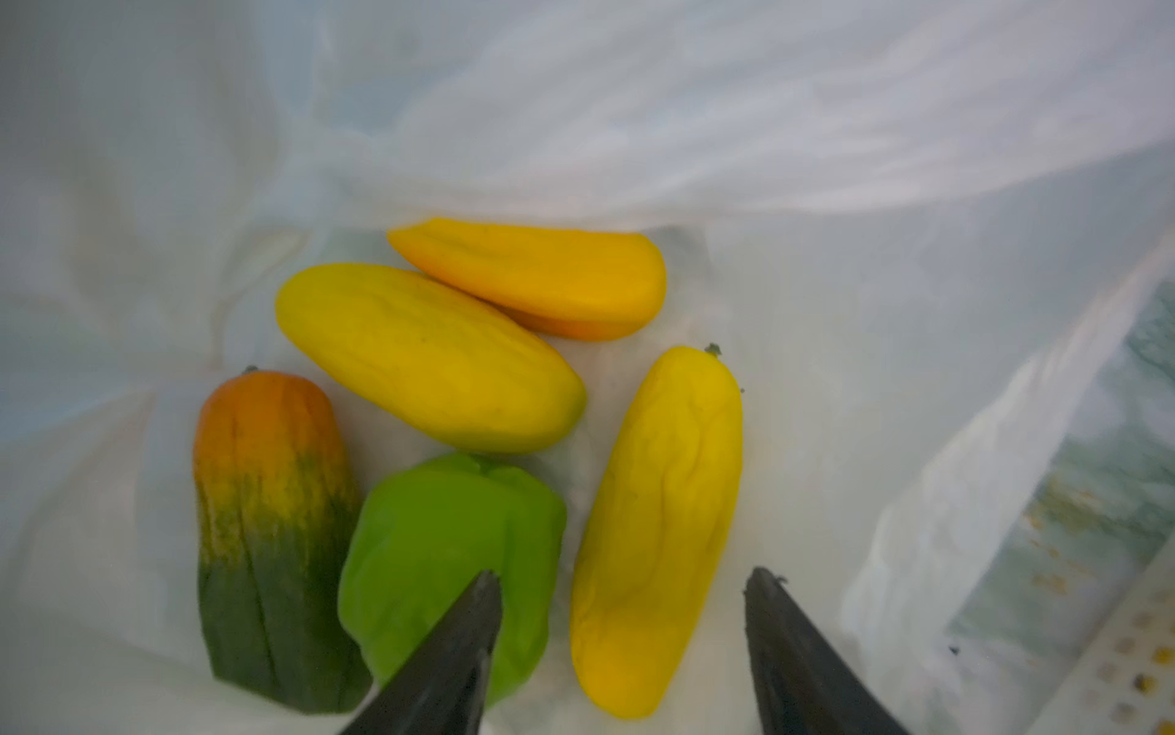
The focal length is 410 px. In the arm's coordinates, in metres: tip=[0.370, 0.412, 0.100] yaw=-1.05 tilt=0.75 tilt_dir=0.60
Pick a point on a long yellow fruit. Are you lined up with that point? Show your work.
Long yellow fruit: at (662, 528)
Spot straight below the gripper: (624, 557)
Gap right in the image ~ 0.013 m
Gap up in the image ~ 0.009 m
Image right, in the arm's axes = (cos(yaw), sin(yaw)) = (cos(-1.05), sin(-1.05)) = (0.498, -0.867)
Image up, in the arm's axes = (-sin(yaw), cos(yaw)) = (0.867, 0.498)
Move = gap right * image right + gap up * image up = 0.013 * (0.498, -0.867) + 0.009 * (0.867, 0.498) = (0.014, -0.007) m
Goal = tip + move = (0.370, 0.412) + (0.014, -0.007) = (0.384, 0.405) m
Length of the move = sqrt(0.014**2 + (-0.007)**2) = 0.016 m
Lined up (within 0.02 m)? 0.016 < 0.02, so yes
